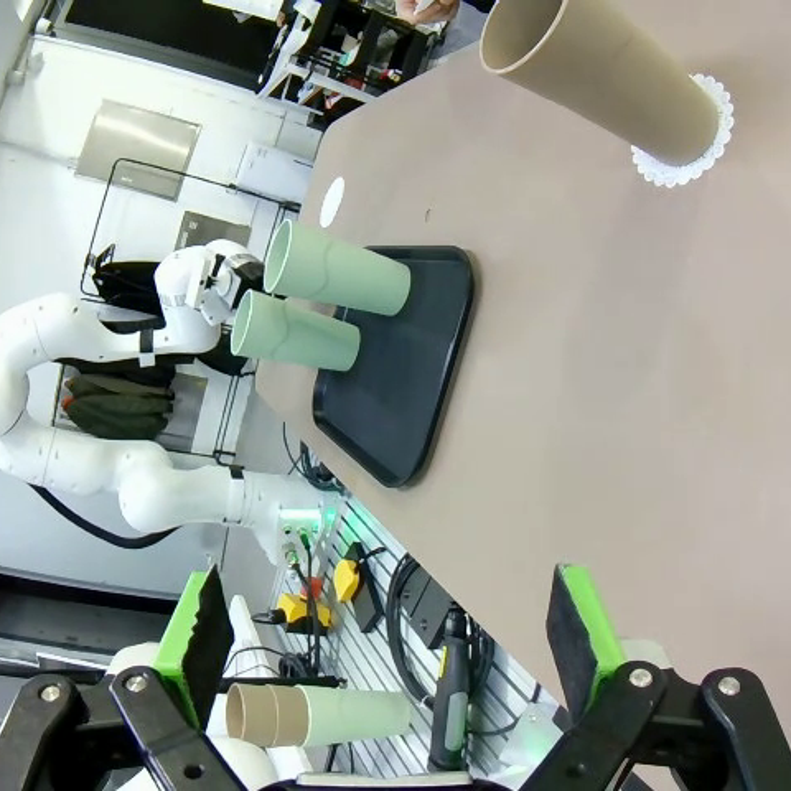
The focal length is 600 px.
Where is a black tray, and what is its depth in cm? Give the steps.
Position in the image: (379, 411)
Edges: (359, 464), (421, 247)
Span in pixels = sqrt((421 - 359)**2 + (464 - 247)**2) = 226 px
Physical span ~ 26.5 cm
Depth = focal length * physical span / span in pixels = 600 * 26.5 / 226 = 70.4 cm
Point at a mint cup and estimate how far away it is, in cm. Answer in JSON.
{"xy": [310, 264], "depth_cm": 62.7}
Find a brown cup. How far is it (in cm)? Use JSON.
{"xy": [577, 53], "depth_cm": 27.4}
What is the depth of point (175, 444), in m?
4.577
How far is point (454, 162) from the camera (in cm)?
66.2
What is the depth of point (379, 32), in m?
2.680
